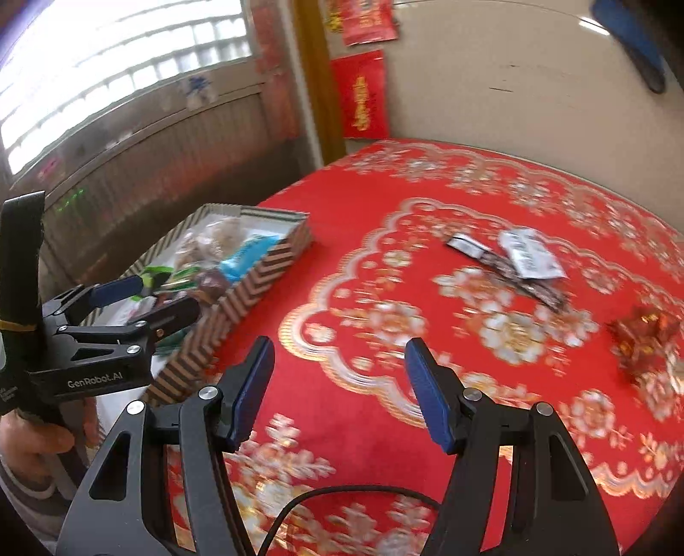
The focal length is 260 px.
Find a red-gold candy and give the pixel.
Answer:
(646, 334)

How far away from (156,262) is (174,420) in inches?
14.28

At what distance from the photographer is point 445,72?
1.420 ft

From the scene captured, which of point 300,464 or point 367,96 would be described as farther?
point 367,96

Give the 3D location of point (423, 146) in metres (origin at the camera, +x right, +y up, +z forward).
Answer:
(0.196, 0.307, 0.531)

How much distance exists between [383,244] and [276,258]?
11.8 cm

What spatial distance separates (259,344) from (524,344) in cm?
19.8

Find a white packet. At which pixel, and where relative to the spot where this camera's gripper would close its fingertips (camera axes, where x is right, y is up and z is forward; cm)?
(530, 254), offset (19.2, 6.2, 8.3)

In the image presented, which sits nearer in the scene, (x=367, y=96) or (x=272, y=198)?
(x=272, y=198)

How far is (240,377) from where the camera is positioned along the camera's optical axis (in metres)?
0.086

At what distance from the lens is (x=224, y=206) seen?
1.213ft

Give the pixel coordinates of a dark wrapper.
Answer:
[509,269]

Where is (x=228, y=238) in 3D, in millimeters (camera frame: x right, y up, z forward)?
(-139, 53, 310)

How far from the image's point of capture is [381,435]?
15.0 cm

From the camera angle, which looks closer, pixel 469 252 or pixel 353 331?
pixel 353 331

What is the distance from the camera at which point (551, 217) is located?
0.924ft

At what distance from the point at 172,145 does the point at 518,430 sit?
0.629m

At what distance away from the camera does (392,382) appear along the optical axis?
17.6 centimetres

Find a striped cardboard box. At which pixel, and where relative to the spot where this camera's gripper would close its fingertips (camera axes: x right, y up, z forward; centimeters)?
(240,295), offset (-9.2, 2.2, 10.2)

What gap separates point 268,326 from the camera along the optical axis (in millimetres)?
232

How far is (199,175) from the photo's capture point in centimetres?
49.7
